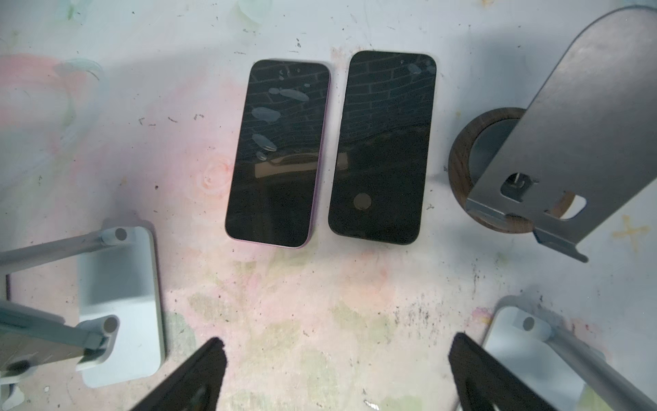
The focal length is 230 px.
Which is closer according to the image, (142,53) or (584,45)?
(584,45)

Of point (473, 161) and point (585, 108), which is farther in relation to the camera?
point (473, 161)

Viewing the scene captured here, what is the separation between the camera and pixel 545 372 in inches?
6.40

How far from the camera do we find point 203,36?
0.22 metres

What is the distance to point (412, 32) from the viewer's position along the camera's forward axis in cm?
20.6

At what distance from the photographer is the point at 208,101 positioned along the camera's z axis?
0.697 ft

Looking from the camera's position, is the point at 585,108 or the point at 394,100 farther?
the point at 394,100

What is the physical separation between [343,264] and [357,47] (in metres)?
0.18

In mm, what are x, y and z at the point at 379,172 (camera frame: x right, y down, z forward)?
(37, -32, 186)

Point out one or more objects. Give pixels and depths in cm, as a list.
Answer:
- purple phone [281,152]: 19.2 cm
- black phone [384,149]: 18.7 cm

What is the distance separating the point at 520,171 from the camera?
0.436 feet

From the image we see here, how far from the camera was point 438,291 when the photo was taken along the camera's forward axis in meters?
0.18

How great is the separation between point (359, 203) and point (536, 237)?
11.3cm

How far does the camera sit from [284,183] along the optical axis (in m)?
0.19

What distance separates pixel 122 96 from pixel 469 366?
323 millimetres

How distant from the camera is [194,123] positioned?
21.1cm

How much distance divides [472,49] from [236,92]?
21.0cm

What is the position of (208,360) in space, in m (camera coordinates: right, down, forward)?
(-0.044, 0.048, 0.081)
